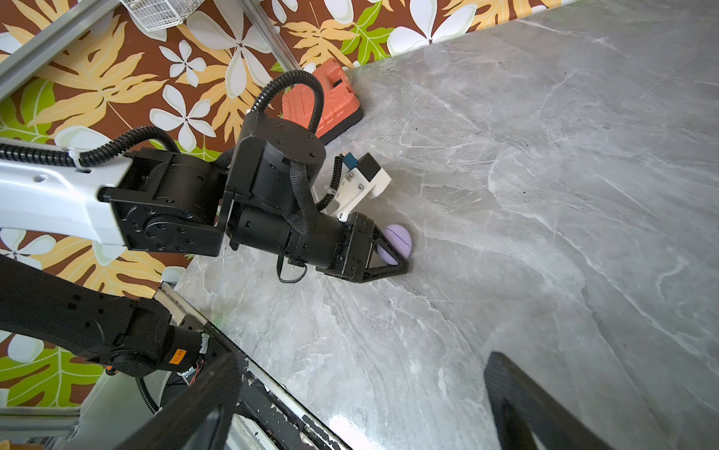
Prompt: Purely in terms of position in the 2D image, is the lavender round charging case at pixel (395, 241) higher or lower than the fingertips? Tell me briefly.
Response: The lavender round charging case at pixel (395, 241) is higher in the 2D image.

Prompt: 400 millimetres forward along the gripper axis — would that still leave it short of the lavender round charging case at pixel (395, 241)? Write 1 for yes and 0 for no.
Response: 0

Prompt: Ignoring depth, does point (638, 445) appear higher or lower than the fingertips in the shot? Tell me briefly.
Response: Point (638, 445) is lower in the shot.

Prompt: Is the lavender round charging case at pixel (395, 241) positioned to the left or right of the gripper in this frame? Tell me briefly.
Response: Right, that's it.

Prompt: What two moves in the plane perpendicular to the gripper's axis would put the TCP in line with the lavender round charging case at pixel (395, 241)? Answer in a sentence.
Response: You'd move 48 millimetres to the right and 82 millimetres down.

